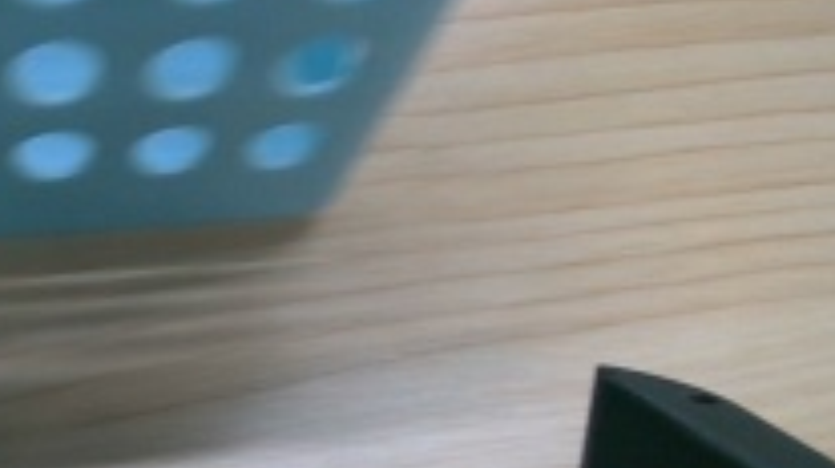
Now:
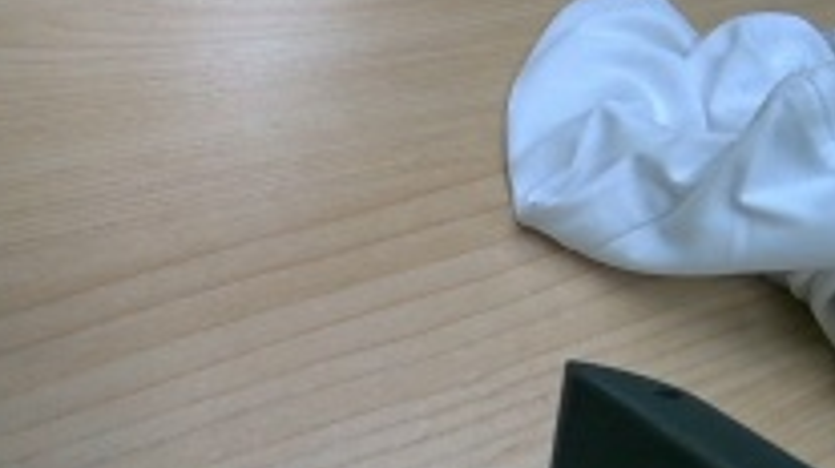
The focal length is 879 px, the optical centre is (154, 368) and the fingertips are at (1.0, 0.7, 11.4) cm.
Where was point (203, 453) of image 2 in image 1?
[660, 185]
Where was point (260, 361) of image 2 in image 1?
[716, 97]
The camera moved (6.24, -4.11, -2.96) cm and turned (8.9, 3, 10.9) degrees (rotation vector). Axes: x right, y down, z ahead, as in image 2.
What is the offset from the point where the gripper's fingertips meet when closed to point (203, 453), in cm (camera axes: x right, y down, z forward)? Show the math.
Match in image 1: (660, 185)
Lens distortion: small
Corrected for the turn = (660, 185) rotated by (-8.9, -3, -10.9) degrees = (560, 244)
Parallax in x = 560 - 203 = 357 px
Pixels from centre = 560 - 154 = 406 px
Depth = (focal length * move right - pixels from centre * move ahead) / parallax = (879 * 6.24 - 406 * (-2.96)) / 357 = (5484.96 - (-1201.76)) / 357 = 6686.72 / 357 = 18.7 cm
Right of the camera = (x - centre x) * depth / focal length = (203 - 154) * 18.7 / 879 = 1.0 cm
Down from the camera = (y - centre y) * depth / focal length = (453 - 368) * 18.7 / 879 = 1.8 cm
Offset = (right, down, depth) - fingertips = (1.0, 1.8, 18.7) - (1.0, 0.7, 11.4) = (0.0, 1.1, 7.3) cm
Between the fingers? no
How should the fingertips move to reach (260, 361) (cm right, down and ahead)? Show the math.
Match in image 1: (716, 97)
Lens distortion: small
Corrected for the turn = (716, 97) rotated by (-8.9, -3, -10.9) degrees = (588, 157)
Parallax in x = 588 - 260 = 328 px
Pixels from centre = 588 - 154 = 434 px
Depth = (focal length * move right - pixels from centre * move ahead) / parallax = (879 * 6.24 - 434 * (-2.96)) / 328 = (5484.96 - (-1284.64)) / 328 = 6769.6 / 328 = 20.6 cm
Right of the camera = (x - centre x) * depth / focal length = (260 - 154) * 20.6 / 879 = 2.5 cm
Down from the camera = (y - centre y) * depth / focal length = (361 - 368) * 20.6 / 879 = -0.2 cm
Offset = (right, down, depth) - fingertips = (2.5, -0.2, 20.6) - (1.0, 0.7, 11.4) = (1.5, -0.9, 9.2) cm
Between the fingers? no
